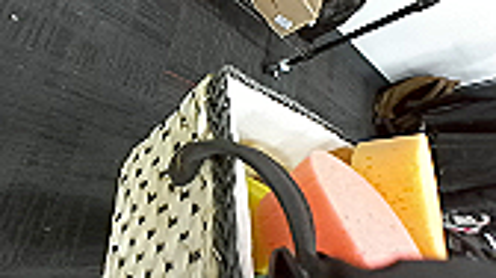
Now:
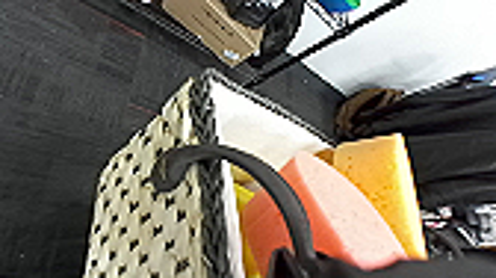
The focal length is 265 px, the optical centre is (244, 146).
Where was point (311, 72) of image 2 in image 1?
[359, 53]
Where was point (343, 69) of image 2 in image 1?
[395, 53]
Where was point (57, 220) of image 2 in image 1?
[85, 192]
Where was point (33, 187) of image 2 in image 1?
[62, 155]
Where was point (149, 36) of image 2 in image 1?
out of view
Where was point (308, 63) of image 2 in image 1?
[358, 44]
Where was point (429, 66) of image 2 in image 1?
out of view
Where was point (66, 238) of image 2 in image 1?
[94, 212]
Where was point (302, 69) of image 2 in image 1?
[350, 49]
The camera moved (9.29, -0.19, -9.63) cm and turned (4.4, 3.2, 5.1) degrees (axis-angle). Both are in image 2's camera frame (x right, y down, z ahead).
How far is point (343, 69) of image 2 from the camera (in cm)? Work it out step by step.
In image 1: (395, 53)
Lens distortion: small
Without the rotation = (395, 53) rotated by (-4.4, -3.2, -5.1) degrees = (365, 66)
Shift in x = 365 - 343 = 22 px
Pixels from centre = 365 - 244 = 121 px
Depth = (focal length · move right - pixels from centre · move ahead) / shift = (265 · 9.29 - 121 · (-9.63)) / 22 = (2461.85 - (-1165.23)) / 22 = 3627.08 / 22 = 164.9 cm
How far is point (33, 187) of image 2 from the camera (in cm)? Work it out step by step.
In image 1: (62, 155)
Lens distortion: small
Without the rotation = (62, 155) rotated by (-4.4, -3.2, -5.1) degrees = (40, 194)
Shift in x = 40 - 33 = 7 px, too small to triangulate
Estimated depth ≈ 69.5 cm
